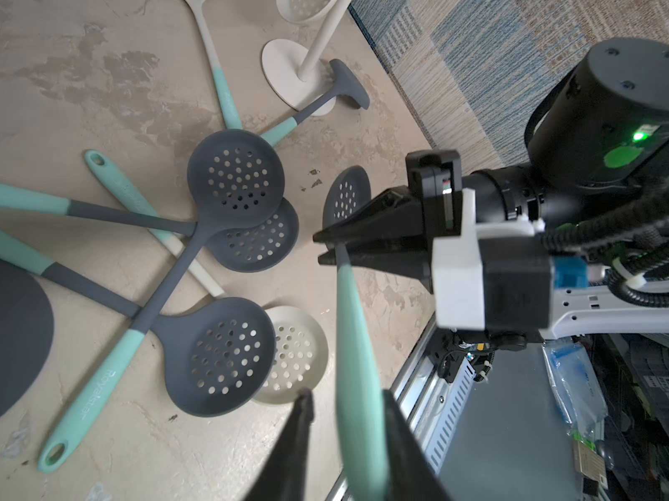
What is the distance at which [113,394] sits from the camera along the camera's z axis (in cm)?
25.3

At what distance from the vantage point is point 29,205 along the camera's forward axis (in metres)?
0.24

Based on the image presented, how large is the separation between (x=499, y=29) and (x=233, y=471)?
0.76m

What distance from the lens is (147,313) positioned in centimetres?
26.6

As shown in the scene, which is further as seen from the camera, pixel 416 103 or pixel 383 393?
pixel 416 103

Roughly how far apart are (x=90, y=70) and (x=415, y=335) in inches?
20.47

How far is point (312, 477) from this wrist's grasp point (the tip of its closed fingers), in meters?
0.29

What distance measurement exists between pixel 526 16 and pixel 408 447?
26.67 inches

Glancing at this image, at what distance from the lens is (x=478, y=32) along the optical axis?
20.97 inches

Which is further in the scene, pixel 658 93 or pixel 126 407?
pixel 126 407

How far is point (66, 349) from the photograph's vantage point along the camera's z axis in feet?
0.81

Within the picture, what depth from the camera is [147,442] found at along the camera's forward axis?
25.7cm

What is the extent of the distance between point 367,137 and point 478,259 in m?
0.46

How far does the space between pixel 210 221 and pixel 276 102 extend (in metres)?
0.23

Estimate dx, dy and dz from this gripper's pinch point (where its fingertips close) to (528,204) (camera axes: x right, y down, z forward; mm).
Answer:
(135, -79, 98)

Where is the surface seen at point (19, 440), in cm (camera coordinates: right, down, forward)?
(-23.0, 13.1, 22.1)

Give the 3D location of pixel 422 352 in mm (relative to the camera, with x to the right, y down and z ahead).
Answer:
(145, 156, 457)

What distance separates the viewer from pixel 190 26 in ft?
1.27

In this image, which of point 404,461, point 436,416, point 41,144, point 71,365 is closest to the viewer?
point 404,461

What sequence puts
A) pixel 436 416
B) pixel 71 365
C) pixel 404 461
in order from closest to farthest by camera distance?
pixel 404 461, pixel 71 365, pixel 436 416

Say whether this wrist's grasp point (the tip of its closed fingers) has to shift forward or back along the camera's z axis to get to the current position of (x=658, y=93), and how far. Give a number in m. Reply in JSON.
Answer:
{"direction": "forward", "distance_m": 0.029}

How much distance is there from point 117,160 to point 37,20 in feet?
0.51

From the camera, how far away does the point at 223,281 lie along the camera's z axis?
32.6 centimetres

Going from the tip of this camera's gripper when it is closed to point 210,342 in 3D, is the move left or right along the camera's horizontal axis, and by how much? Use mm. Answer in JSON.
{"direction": "left", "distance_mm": 129}

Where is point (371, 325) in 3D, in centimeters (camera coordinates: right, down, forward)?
(5.6, 10.3, 41.7)

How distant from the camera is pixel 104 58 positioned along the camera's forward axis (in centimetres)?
31.7

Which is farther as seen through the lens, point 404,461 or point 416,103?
point 416,103
